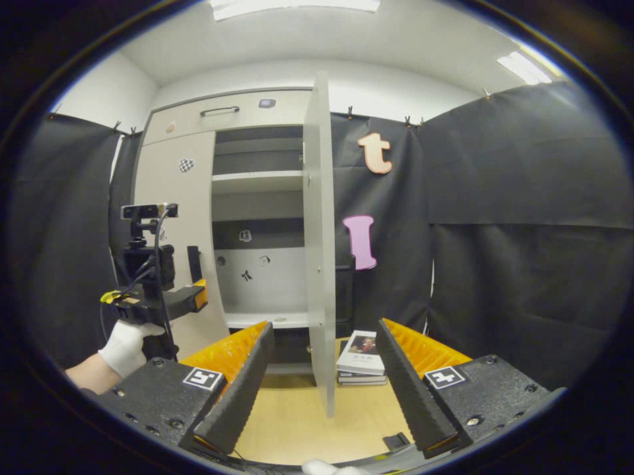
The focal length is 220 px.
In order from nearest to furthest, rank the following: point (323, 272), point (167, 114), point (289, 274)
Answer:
point (323, 272) → point (167, 114) → point (289, 274)

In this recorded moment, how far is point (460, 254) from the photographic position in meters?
0.945

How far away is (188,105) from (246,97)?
0.189 m

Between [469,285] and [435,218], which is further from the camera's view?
[435,218]

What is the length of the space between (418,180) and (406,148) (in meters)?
0.239

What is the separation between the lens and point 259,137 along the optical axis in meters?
0.567

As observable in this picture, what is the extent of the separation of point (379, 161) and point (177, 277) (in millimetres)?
1130

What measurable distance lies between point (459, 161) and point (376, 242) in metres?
0.687

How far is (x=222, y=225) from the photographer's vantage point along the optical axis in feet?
2.646

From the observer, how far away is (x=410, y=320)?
1190 millimetres

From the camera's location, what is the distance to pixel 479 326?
2.568ft

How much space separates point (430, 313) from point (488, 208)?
0.843 metres

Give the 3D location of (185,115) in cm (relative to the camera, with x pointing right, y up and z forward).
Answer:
(-39.3, 41.6, 43.7)

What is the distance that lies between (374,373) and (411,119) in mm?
1626

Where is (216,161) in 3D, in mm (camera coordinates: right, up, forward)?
(-403, 347, 737)

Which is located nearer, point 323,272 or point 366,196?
point 323,272

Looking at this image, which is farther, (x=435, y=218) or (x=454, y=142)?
(x=435, y=218)

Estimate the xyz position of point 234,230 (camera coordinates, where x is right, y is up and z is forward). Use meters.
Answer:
(-0.336, 0.033, 0.814)

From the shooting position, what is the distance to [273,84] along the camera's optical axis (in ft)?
3.626

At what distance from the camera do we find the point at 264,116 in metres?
0.472

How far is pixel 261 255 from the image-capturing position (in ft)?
2.746

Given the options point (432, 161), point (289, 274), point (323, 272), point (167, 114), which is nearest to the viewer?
point (323, 272)

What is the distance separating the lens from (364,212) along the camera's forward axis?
1089 millimetres
